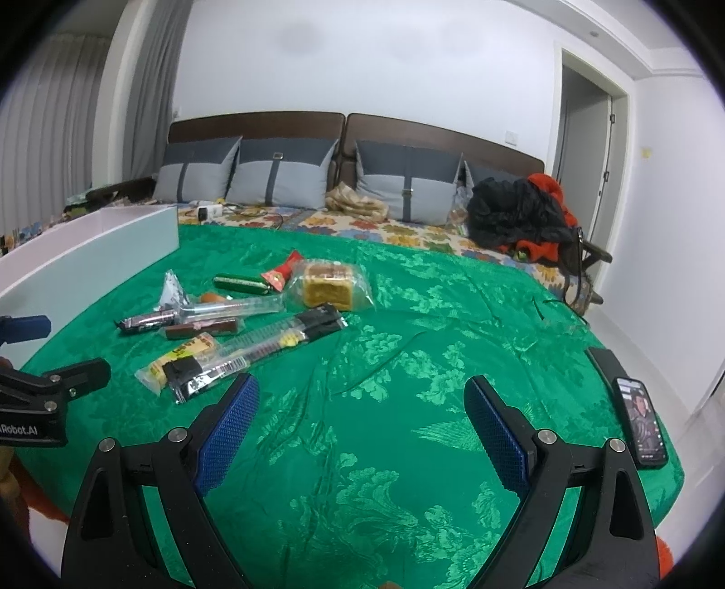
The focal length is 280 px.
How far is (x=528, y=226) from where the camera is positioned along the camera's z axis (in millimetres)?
1125

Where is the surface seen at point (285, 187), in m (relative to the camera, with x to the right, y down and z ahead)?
(-0.382, -0.582, 1.339)

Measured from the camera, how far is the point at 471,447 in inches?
8.35

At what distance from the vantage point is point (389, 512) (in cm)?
15.6

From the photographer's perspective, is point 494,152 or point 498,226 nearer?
point 498,226

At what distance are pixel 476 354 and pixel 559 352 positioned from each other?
167 mm

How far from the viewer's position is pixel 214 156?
1344 millimetres

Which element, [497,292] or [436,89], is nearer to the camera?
[497,292]

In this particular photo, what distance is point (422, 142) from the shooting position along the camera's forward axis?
139.3 centimetres

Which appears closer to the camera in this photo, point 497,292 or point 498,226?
point 497,292

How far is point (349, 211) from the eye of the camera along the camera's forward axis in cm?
134.5

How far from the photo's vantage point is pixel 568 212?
1201mm

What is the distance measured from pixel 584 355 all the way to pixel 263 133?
180.8cm

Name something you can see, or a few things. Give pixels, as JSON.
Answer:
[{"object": "phone", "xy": [641, 422]}]

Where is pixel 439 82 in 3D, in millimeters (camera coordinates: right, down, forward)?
(488, -1323, 1274)

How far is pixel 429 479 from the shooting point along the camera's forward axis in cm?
18.3

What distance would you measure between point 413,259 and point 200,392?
1.756 ft

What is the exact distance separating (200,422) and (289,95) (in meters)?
1.869
